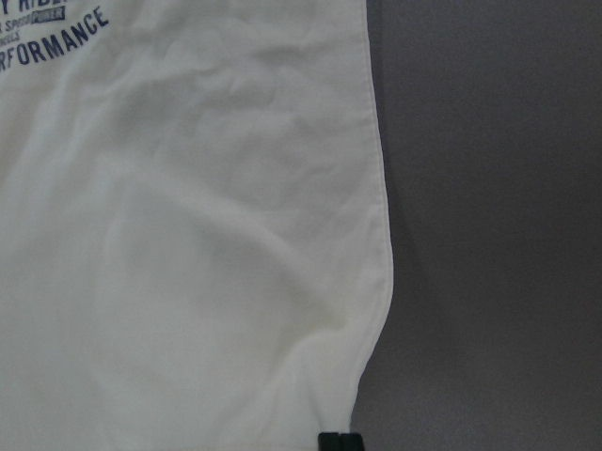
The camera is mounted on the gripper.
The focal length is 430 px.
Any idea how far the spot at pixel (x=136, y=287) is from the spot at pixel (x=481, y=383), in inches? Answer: Between the spot at pixel (x=136, y=287) and the spot at pixel (x=481, y=383), the distance is 7.0 in.
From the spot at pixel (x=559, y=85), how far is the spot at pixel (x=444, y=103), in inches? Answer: distance from the spot at pixel (x=559, y=85) to the spot at pixel (x=444, y=103) is roughly 2.1 in
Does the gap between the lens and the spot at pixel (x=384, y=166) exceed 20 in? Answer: No
